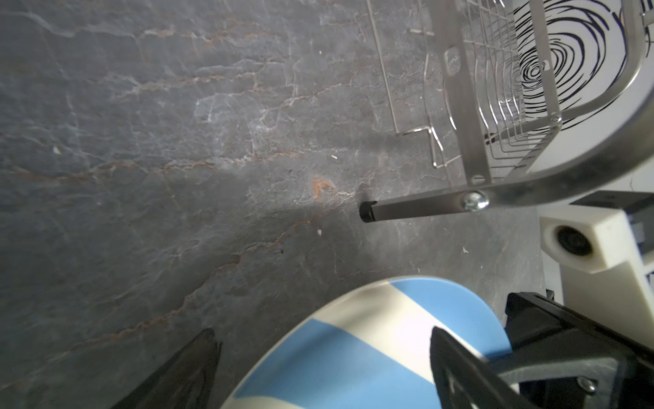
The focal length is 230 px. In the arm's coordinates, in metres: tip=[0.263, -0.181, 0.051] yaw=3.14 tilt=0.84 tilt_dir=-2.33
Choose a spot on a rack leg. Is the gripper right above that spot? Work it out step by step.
Rack leg: pixel (407, 207)
Where the gripper would land: (272, 310)
Gap right in the image ≈ 0.074 m
Gap up in the image ≈ 0.057 m
Image right, in the arm's axes = (cos(yaw), sin(yaw)) = (cos(3.14), sin(3.14)) = (-1.000, 0.002)
Image up, in the arm's axes = (-sin(yaw), cos(yaw)) = (-0.002, -1.000)
Move = gap right × image right + gap up × image up = 0.074 × (-1.000, 0.002) + 0.057 × (-0.002, -1.000) = (-0.074, -0.057) m
Target = tip + move = (0.263, -0.181) + (-0.074, -0.057) = (0.189, -0.238) m
Length of the move = √((-0.074)² + (-0.057)²) = 0.093 m
Lined up (within 0.02 m)? 0.093 ≥ 0.02, so no
